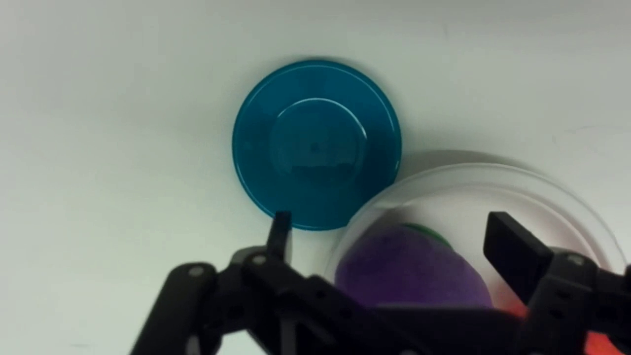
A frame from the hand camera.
(1) Grasp planning: width of the blue round dish @ (316, 133)?
Options: 0.477 m | 0.218 m | 0.100 m | 1.040 m
Solution: 0.100 m
(2) Work out how far the white plate @ (445, 198) is from the camera's viewpoint.
Options: 0.216 m | 0.144 m | 0.325 m
Solution: 0.216 m
(3) Can you tell how far the blue round dish @ (316, 133) is from the camera?
Options: 0.110 m | 0.217 m | 0.304 m | 0.155 m
Solution: 0.217 m
